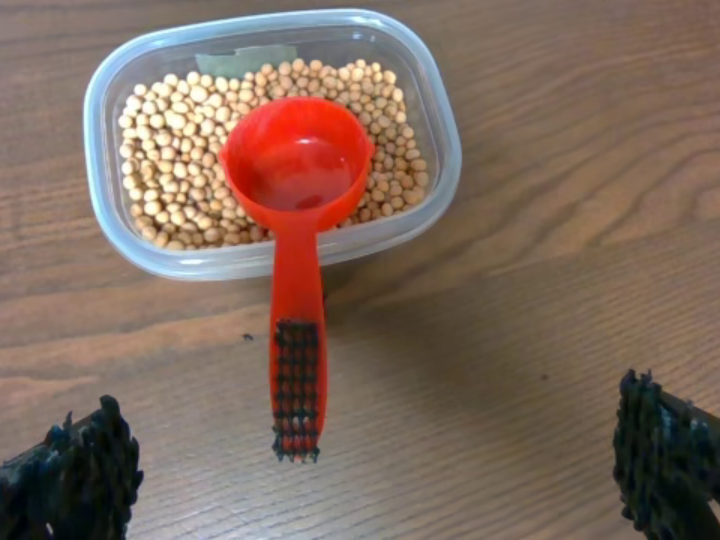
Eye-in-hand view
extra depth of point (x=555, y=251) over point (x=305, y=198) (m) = 0.06
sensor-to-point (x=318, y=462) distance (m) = 0.25
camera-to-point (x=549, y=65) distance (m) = 0.33
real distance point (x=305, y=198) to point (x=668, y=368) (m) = 0.23
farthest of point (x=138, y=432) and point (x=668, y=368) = point (x=668, y=368)
